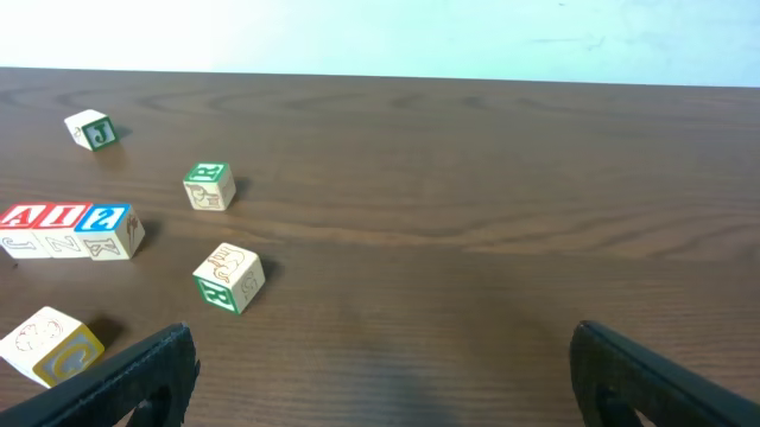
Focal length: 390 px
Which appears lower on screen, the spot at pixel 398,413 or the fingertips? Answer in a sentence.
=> In the image, the spot at pixel 398,413 appears lower than the fingertips.
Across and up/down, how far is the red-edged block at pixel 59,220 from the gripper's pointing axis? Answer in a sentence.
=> The gripper should go 9 inches to the left and 2 inches down.
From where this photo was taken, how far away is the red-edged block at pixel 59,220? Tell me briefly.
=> The depth is 11 inches.
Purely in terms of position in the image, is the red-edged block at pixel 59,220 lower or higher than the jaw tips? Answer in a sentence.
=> The red-edged block at pixel 59,220 is higher in the image.
